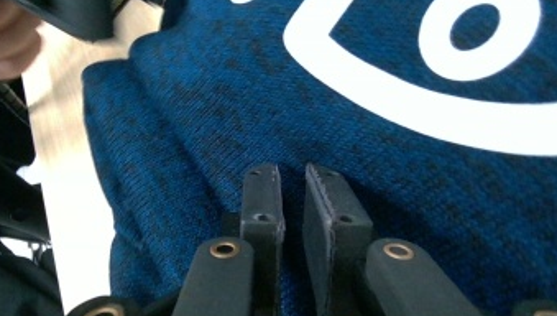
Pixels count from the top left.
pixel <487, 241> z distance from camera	9.0 cm
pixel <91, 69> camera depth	23.4 cm
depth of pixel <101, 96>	21.5 cm
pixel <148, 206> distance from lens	16.5 cm
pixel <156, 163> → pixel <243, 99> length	5.4 cm
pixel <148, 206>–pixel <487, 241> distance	13.5 cm
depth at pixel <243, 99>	17.0 cm
